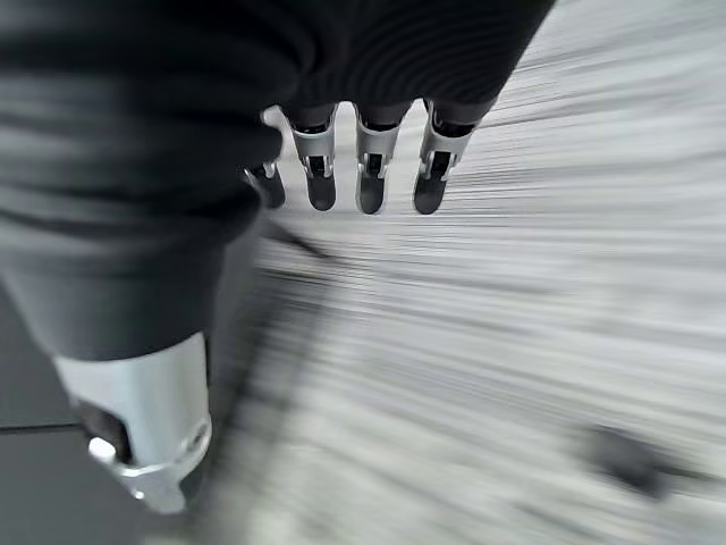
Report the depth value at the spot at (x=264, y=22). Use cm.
approx. 5.5 centimetres
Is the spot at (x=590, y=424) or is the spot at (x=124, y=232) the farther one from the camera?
the spot at (x=590, y=424)
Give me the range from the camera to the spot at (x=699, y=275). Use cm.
approx. 47.7 centimetres
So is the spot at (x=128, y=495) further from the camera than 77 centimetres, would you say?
no
